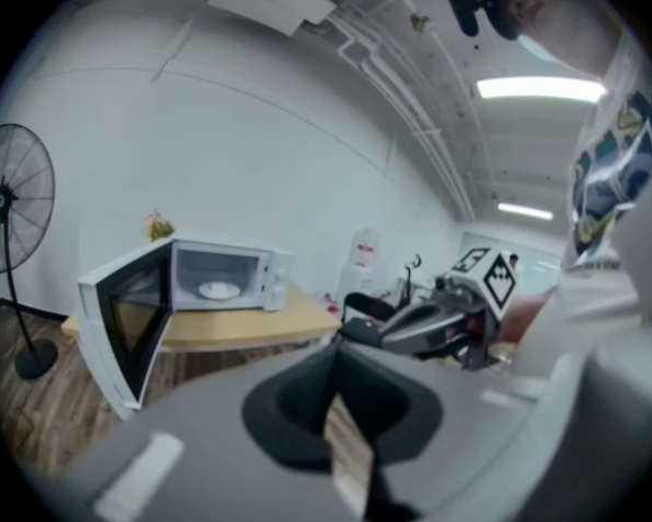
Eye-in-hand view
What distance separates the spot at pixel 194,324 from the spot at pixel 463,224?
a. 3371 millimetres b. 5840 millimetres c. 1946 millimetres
b.
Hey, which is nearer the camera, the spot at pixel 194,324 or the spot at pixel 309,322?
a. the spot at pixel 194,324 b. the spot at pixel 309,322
a.
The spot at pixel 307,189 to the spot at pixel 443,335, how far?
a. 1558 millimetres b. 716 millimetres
a.
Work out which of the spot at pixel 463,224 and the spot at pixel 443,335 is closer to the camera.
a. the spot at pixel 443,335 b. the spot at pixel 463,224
a.
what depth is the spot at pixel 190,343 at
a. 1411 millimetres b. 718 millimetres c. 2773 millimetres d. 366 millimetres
d.
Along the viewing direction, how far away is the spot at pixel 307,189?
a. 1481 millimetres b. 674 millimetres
a.
